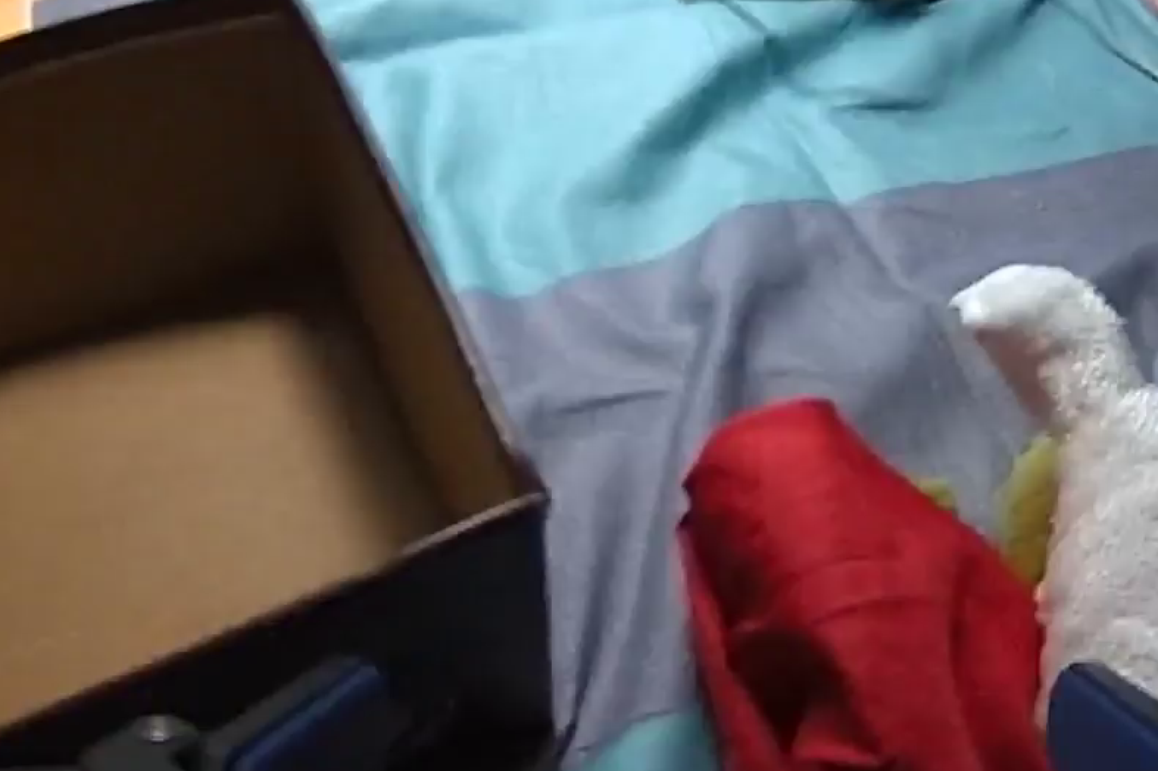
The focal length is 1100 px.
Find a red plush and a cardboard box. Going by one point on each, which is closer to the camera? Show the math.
Red plush: pixel (868, 646), depth ≈ 23.3 cm
Cardboard box: pixel (50, 393), depth ≈ 31.8 cm
Depths: 23.3 < 31.8
Answer: red plush
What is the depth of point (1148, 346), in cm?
42.8
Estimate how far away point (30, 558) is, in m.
0.28
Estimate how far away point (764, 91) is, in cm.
48.3
